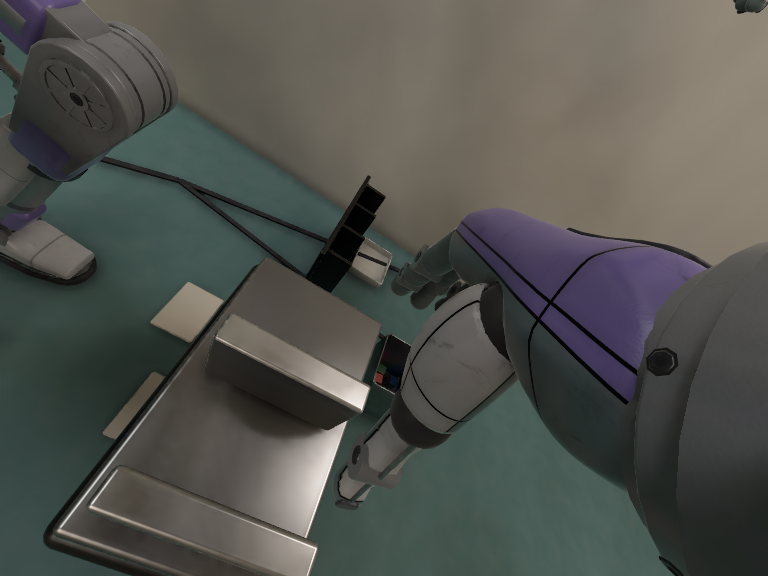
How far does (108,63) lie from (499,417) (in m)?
1.01

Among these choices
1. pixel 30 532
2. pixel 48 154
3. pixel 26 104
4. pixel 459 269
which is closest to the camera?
pixel 459 269

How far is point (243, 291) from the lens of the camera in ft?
1.26

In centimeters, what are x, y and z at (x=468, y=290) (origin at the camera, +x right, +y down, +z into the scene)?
(2.4, 0.1, 9.4)

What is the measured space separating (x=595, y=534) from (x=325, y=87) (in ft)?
4.36

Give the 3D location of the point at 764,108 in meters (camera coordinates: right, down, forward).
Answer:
(0.699, -0.330, 0.614)

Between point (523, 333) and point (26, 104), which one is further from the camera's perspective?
point (26, 104)

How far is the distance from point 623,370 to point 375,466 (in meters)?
0.10

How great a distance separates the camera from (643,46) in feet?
1.96

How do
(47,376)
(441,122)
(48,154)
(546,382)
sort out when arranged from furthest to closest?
1. (441,122)
2. (47,376)
3. (48,154)
4. (546,382)

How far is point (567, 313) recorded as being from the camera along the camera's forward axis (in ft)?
0.21

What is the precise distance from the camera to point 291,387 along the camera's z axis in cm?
29.0

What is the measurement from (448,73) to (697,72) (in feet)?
1.47

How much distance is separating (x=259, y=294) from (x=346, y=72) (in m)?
0.62

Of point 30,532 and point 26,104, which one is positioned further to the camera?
point 30,532

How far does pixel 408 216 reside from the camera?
0.99m

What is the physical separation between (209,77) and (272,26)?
236mm

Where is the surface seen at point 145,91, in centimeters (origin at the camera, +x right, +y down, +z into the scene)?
(-22.3, -18.3, 31.2)

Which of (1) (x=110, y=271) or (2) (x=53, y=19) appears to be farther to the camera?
(1) (x=110, y=271)

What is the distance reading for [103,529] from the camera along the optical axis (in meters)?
0.24

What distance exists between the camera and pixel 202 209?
791mm

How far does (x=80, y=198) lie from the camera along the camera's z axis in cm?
66.7

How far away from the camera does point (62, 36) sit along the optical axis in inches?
10.92
